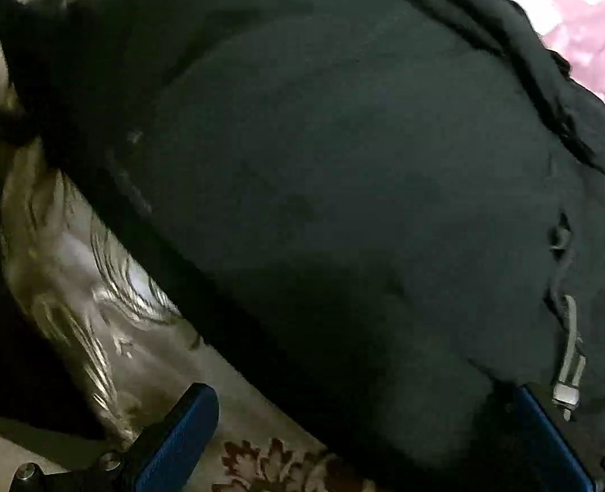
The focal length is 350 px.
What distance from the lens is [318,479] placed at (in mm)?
98

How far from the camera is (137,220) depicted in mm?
122

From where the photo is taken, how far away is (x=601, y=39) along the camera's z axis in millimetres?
719

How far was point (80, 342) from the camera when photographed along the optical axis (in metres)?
0.10

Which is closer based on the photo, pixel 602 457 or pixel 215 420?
pixel 602 457

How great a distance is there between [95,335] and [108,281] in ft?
0.07

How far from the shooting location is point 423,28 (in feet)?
0.72

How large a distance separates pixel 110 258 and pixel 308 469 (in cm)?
10.3

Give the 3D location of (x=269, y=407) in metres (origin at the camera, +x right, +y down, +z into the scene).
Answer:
(-0.012, 0.053, 0.107)

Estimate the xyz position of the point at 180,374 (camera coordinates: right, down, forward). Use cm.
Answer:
(-4.1, 4.0, 10.5)

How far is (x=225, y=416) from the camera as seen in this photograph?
103 mm

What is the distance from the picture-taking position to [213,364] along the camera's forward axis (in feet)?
0.36

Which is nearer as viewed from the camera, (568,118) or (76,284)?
(76,284)

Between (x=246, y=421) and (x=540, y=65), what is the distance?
13.22 inches

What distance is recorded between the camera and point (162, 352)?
0.350ft

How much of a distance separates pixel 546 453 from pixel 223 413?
0.10m

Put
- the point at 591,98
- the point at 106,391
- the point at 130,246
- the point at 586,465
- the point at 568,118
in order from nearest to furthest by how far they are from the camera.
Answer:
the point at 586,465 < the point at 106,391 < the point at 130,246 < the point at 568,118 < the point at 591,98

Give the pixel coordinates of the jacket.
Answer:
(359, 177)
